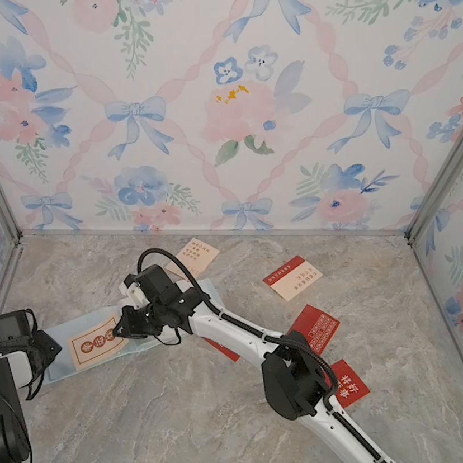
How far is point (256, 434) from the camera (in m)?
0.868
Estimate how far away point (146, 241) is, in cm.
121.7
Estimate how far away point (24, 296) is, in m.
1.098
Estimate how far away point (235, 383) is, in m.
0.941
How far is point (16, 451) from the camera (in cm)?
47.2
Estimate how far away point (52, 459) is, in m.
0.836
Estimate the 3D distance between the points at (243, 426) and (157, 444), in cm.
18.2
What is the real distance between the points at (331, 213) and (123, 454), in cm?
85.5
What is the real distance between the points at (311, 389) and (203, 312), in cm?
22.8
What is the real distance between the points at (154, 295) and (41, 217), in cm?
57.7
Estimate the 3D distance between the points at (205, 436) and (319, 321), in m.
0.401
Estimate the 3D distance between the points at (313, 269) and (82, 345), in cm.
64.2
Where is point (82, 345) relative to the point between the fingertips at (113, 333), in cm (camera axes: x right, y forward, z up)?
-7.4, 0.5, -3.0
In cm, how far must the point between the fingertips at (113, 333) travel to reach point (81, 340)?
8.1
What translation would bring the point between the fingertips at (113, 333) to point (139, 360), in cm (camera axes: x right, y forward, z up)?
6.3, -1.1, -6.1
